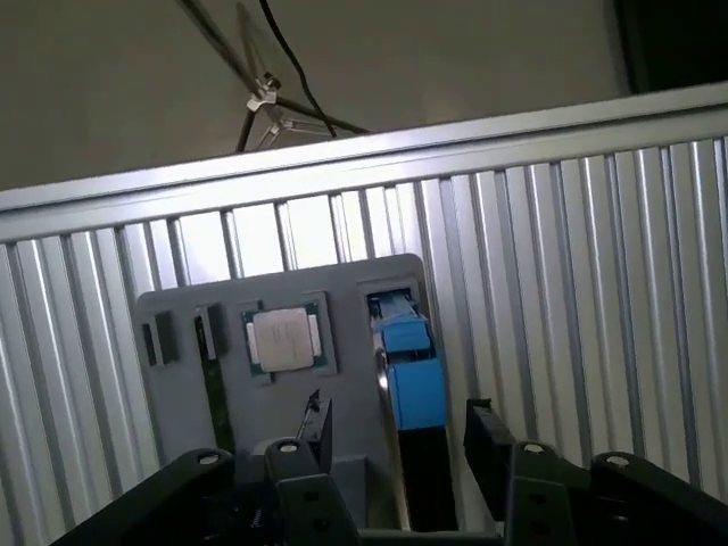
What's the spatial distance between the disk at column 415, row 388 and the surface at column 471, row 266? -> In the real scene, the disk at column 415, row 388 and the surface at column 471, row 266 are separated by 0.173 meters, point to point.
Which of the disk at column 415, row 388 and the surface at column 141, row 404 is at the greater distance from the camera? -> Of the disk at column 415, row 388 and the surface at column 141, row 404, the one with the larger depth is the surface at column 141, row 404.
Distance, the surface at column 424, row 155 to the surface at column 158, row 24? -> A straight line from the surface at column 424, row 155 to the surface at column 158, row 24 would be 1.113 meters long.
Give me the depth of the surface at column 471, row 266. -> Relative to the camera, the surface at column 471, row 266 sits at a depth of 0.327 meters.
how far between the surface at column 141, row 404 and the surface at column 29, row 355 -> From the surface at column 141, row 404 to the surface at column 29, row 355 it is 0.091 meters.
